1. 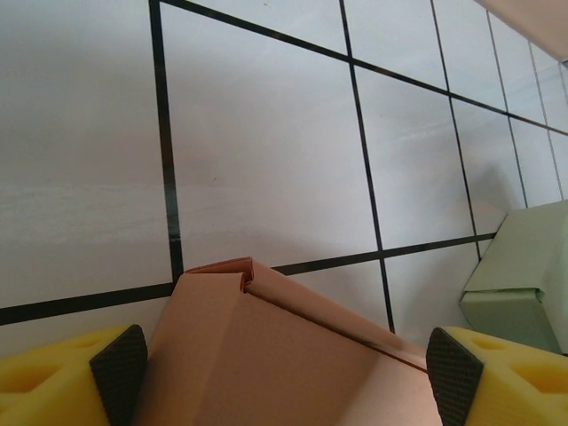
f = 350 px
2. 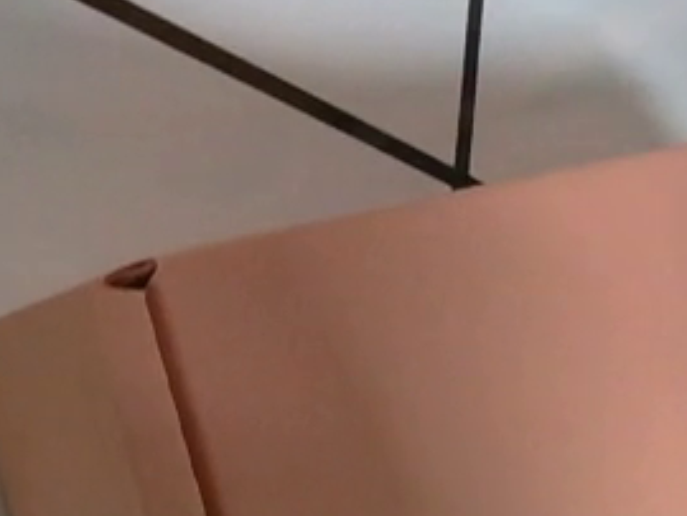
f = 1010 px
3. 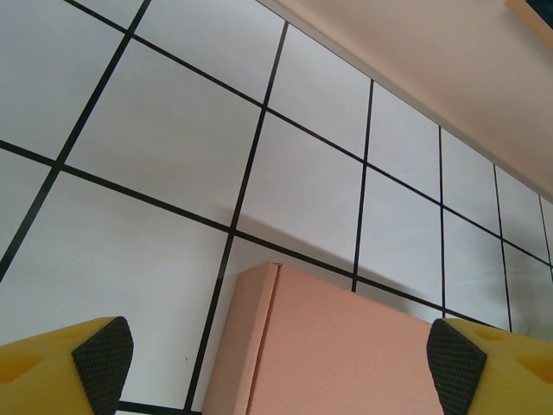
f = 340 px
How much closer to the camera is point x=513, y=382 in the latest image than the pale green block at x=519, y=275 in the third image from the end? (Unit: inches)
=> 5.2 inches.
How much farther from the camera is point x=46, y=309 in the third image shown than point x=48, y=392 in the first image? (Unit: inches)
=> 3.7 inches.
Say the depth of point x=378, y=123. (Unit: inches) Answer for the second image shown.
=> 7.1 inches.
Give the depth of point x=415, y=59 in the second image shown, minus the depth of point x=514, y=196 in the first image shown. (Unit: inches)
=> -3.5 inches.
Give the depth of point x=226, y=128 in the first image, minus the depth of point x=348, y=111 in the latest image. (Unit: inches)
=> -6.8 inches.
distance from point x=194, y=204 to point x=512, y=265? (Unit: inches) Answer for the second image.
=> 1.9 inches.
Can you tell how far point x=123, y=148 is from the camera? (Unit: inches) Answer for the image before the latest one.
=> 5.7 inches.
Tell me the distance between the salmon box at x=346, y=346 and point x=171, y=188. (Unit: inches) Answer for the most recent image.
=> 5.3 inches.
